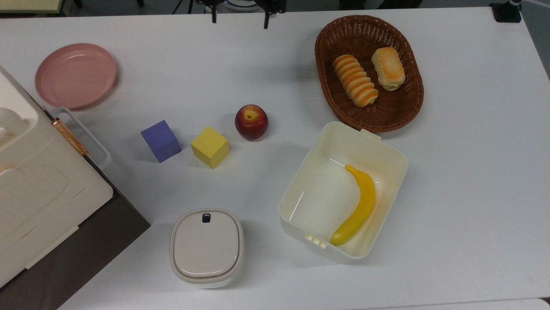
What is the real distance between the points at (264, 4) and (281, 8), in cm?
3.0
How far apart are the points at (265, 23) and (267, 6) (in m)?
0.043
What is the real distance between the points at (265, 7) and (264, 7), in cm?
0.2
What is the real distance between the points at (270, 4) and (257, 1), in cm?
3.4
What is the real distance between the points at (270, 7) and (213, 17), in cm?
10.3
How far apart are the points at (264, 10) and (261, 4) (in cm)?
1.9
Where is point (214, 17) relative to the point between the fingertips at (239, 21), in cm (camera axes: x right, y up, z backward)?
-4.2, 0.1, 2.0
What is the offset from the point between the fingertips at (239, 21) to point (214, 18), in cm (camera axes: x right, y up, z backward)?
-4.3, -0.2, 2.0
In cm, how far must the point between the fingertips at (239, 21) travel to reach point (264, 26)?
4.8
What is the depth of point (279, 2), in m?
0.632
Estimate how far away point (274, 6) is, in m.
0.649
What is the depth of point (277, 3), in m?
0.634
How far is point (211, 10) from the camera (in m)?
0.653
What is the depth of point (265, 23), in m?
0.681
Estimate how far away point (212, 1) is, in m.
0.636
